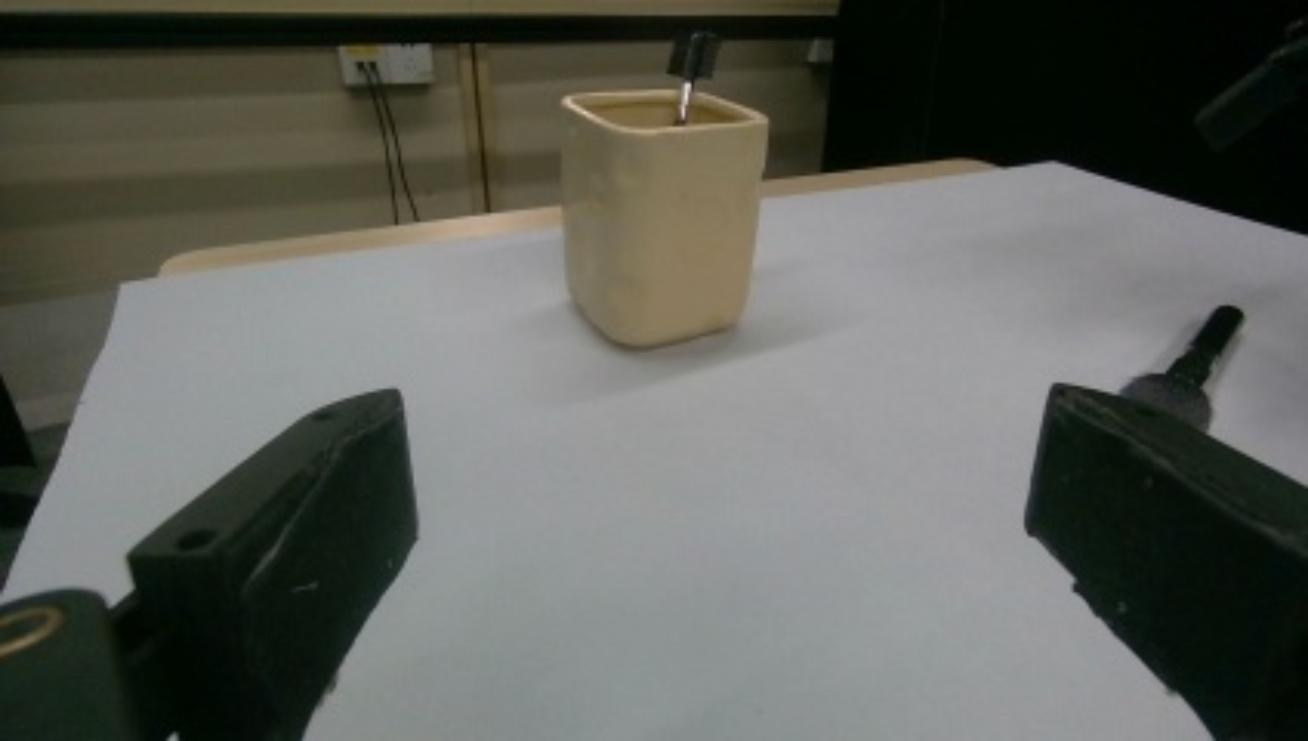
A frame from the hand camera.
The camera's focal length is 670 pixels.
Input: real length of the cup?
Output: around 0.135 m
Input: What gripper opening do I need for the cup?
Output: The cup: about 0.094 m.
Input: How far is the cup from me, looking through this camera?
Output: Somewhere near 0.295 m.
